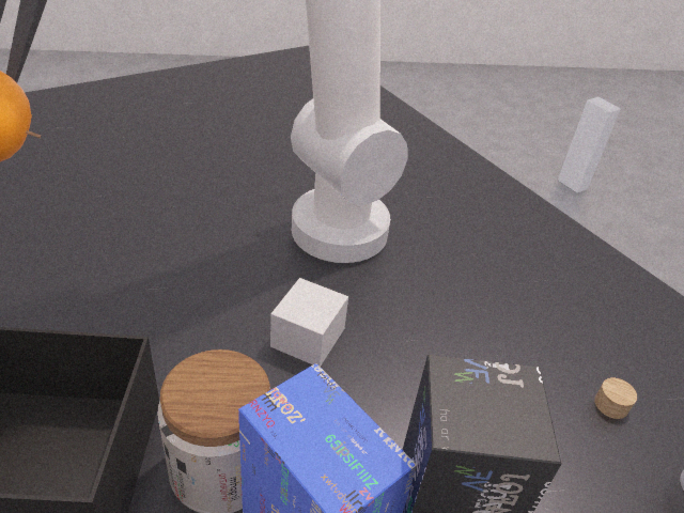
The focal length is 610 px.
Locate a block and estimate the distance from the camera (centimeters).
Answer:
[308,322], 59.1 centimeters

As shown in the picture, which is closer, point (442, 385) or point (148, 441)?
point (442, 385)

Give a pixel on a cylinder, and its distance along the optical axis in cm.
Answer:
(616, 398), 58.7 cm

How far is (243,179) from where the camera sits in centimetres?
85.4

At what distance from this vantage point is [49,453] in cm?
51.4

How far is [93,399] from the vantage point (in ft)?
1.83

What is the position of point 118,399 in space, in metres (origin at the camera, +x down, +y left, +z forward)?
(0.130, 0.204, 0.559)

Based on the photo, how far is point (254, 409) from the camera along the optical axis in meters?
0.39

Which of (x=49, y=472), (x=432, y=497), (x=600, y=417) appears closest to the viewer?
(x=432, y=497)

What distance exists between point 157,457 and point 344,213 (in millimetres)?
334

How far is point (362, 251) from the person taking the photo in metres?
0.73

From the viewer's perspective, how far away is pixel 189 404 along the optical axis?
437mm

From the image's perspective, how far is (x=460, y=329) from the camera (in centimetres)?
66.9

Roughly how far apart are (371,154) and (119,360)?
323mm

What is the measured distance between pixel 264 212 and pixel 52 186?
0.917ft

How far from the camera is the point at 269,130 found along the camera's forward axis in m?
0.96

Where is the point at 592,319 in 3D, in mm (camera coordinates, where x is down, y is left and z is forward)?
(71, -285, 699)

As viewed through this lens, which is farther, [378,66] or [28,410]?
[378,66]

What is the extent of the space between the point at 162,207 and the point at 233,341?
0.25 m

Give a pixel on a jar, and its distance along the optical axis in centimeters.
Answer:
[207, 426], 42.5 centimeters
